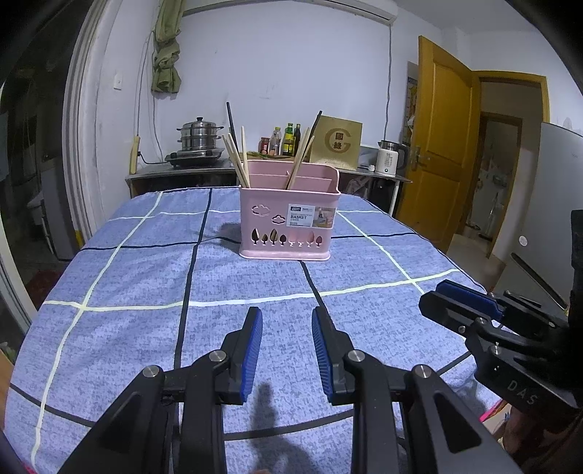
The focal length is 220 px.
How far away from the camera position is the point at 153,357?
17.2 centimetres

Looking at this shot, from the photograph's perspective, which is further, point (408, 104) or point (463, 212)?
point (463, 212)

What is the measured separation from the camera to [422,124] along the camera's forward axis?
1191mm

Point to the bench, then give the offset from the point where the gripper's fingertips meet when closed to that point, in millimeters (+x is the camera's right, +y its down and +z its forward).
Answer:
(127, 328), offset (-179, 47, 60)

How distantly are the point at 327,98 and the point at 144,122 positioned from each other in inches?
52.58

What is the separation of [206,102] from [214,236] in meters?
1.50

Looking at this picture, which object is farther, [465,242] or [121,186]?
[465,242]

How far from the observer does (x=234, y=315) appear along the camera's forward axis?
23.9 centimetres

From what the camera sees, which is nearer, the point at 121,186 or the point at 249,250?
the point at 249,250

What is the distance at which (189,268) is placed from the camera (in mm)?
295

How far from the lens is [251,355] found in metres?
0.09

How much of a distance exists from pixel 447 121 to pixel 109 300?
2.07m

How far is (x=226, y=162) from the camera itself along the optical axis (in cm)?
125.3

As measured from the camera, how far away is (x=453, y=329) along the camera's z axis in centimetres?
10.6

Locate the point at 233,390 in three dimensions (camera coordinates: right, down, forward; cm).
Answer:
(-1.8, 4.5, 6.3)

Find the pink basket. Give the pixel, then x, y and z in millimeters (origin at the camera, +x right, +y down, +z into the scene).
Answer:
[289,222], at (1, -47, 324)

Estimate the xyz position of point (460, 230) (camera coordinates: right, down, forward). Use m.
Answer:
(2.615, -0.375, 2.664)

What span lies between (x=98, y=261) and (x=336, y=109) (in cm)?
177.0

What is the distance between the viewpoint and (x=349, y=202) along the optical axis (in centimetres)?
66.4
